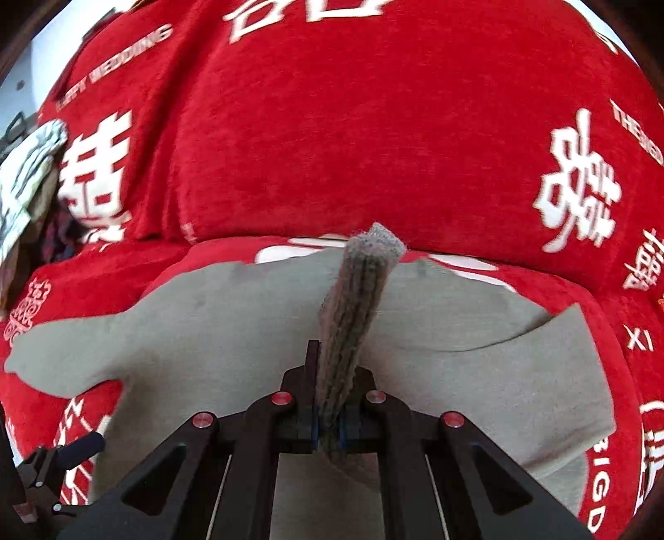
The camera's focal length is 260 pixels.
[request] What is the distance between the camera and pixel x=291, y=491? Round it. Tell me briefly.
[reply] Estimated at 0.12m.
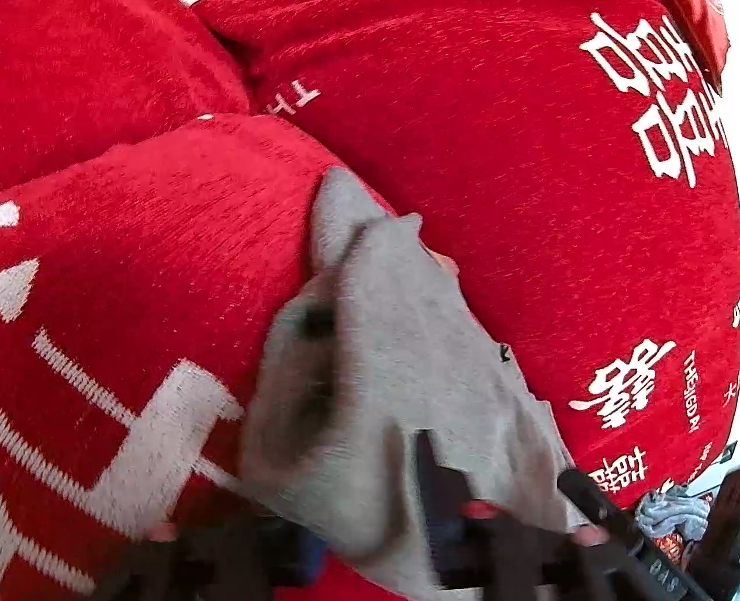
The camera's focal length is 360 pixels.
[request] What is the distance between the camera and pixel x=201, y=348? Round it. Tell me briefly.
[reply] Estimated at 0.11m.
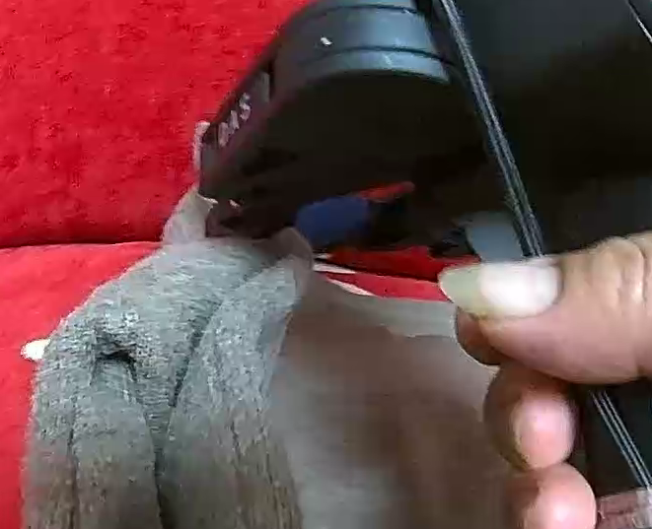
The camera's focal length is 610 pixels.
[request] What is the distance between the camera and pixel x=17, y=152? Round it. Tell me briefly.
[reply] Estimated at 0.33m.
